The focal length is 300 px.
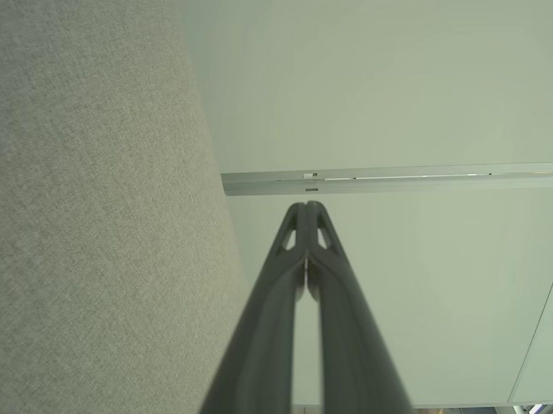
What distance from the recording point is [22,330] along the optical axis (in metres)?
0.150

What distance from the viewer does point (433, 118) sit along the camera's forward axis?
25.48 inches

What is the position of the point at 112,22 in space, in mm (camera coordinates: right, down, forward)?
(-116, -131, 209)

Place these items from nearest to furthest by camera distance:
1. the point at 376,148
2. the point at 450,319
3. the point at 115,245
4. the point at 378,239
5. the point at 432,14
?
the point at 115,245, the point at 432,14, the point at 376,148, the point at 378,239, the point at 450,319

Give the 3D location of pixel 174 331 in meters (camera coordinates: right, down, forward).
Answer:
(-0.095, 0.116, 0.287)

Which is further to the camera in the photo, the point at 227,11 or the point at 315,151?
the point at 315,151

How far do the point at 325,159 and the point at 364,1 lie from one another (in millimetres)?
345

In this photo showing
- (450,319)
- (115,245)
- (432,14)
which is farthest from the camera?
(450,319)

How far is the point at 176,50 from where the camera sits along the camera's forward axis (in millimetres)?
305

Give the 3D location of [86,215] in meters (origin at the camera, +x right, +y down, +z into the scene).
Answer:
(-0.115, 0.005, 0.187)

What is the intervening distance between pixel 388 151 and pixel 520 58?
0.321m

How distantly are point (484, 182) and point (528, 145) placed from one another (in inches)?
4.97

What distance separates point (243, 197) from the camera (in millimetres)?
847

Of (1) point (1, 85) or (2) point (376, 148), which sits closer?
(1) point (1, 85)

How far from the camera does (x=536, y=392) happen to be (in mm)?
1092

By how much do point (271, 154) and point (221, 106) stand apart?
0.538ft

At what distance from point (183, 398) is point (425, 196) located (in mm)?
708

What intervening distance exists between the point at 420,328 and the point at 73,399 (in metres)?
1.095

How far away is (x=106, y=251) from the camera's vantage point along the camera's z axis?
20.3 cm

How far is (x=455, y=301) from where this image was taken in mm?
935

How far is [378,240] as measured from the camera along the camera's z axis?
2.824 ft

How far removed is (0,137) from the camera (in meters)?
0.138

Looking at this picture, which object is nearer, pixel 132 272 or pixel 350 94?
pixel 132 272
